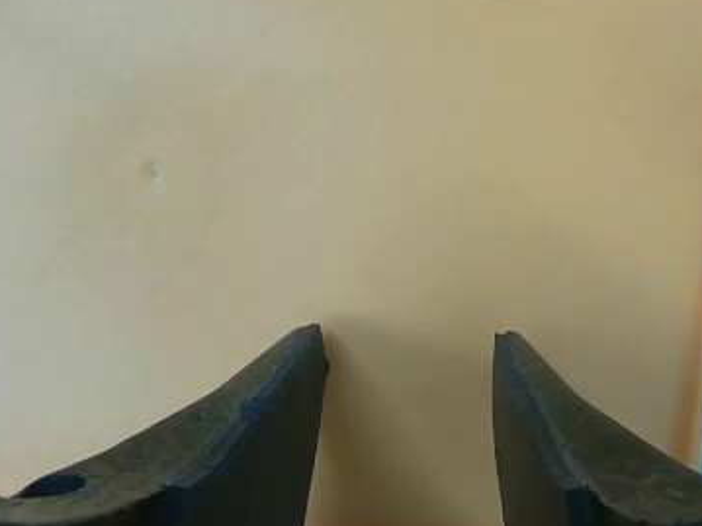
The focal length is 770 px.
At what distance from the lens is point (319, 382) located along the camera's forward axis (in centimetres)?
14.6

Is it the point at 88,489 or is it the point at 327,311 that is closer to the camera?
the point at 88,489

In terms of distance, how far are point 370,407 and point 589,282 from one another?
0.050 metres

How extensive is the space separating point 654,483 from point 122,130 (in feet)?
0.393

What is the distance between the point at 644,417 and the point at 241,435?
0.294 feet

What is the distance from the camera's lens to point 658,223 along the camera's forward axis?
0.147 meters

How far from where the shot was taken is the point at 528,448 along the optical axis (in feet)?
0.301

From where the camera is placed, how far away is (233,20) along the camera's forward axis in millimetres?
153

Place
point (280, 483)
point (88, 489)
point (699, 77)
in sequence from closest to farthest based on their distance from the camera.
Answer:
1. point (88, 489)
2. point (280, 483)
3. point (699, 77)

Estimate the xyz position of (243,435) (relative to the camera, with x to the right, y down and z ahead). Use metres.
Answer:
(-0.013, 0.021, 0.094)

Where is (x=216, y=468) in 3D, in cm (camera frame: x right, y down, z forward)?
(-1.4, 2.2, 8.4)

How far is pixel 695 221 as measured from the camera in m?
0.147

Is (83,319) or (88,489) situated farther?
(83,319)

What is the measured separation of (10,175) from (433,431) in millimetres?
96

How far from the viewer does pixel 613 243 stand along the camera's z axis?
14.8 cm

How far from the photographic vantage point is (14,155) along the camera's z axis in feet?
0.510

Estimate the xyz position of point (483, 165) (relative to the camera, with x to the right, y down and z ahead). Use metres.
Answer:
(0.026, -0.019, 0.151)

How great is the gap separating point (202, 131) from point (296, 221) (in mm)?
25

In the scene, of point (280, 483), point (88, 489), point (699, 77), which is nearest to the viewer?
point (88, 489)

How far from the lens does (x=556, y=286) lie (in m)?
0.149

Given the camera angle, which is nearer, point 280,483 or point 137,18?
point 280,483

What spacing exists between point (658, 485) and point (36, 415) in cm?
12.3

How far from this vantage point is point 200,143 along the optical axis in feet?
0.506
